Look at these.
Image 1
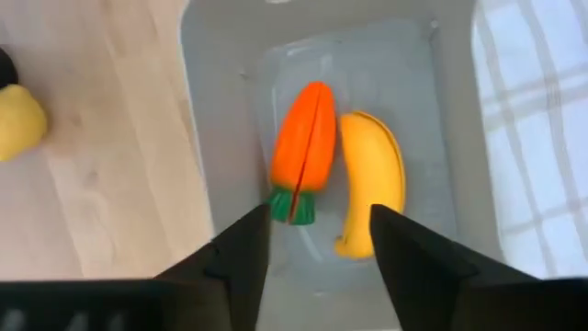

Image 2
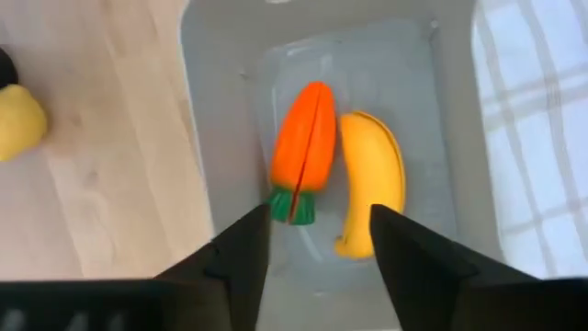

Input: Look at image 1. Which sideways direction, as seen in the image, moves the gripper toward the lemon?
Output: left
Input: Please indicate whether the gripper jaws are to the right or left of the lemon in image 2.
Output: right
